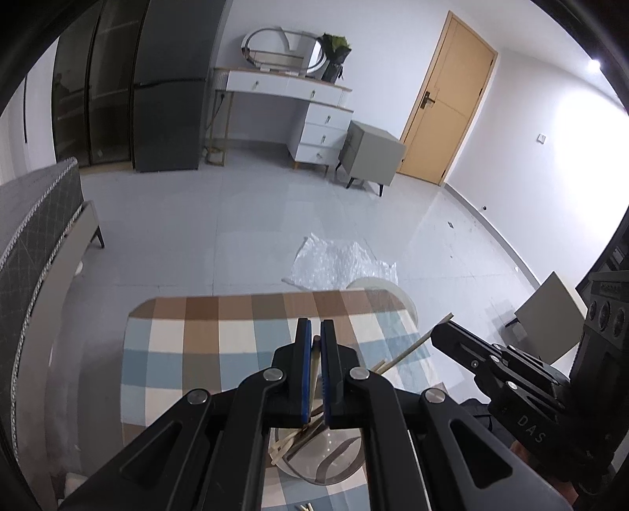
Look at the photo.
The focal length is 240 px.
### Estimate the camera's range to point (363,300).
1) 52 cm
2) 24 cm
1) 52 cm

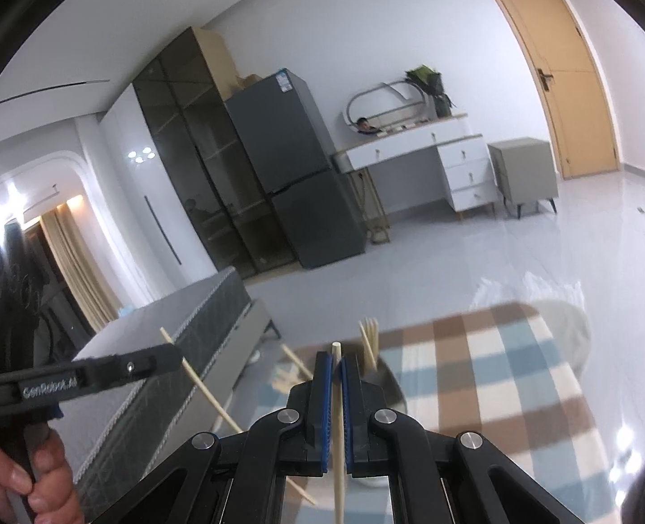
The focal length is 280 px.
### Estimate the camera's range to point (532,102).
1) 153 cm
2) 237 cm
1) 153 cm

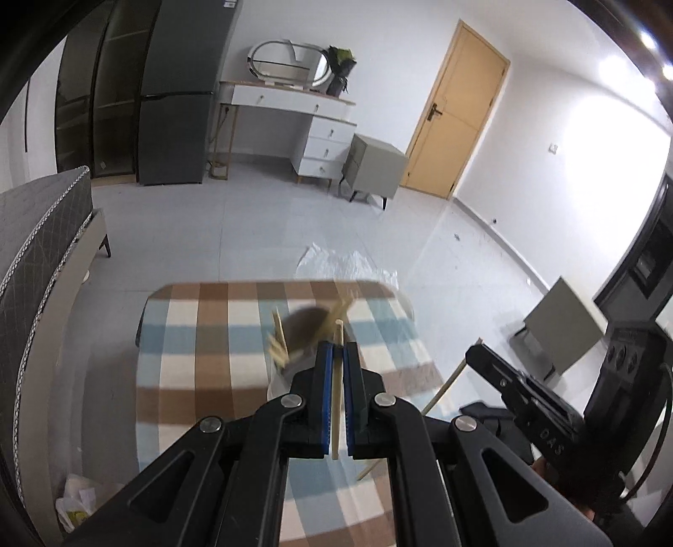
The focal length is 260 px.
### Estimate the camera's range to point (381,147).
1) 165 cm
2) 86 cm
1) 165 cm

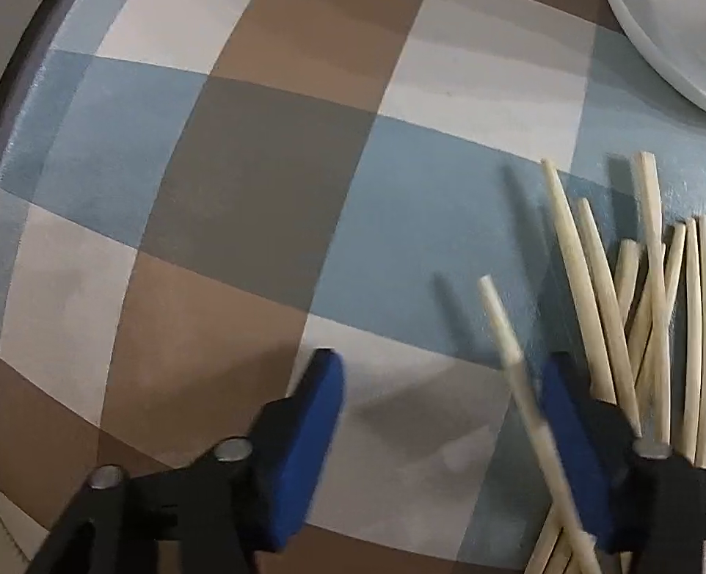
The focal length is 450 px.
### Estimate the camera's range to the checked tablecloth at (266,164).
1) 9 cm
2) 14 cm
2) 14 cm

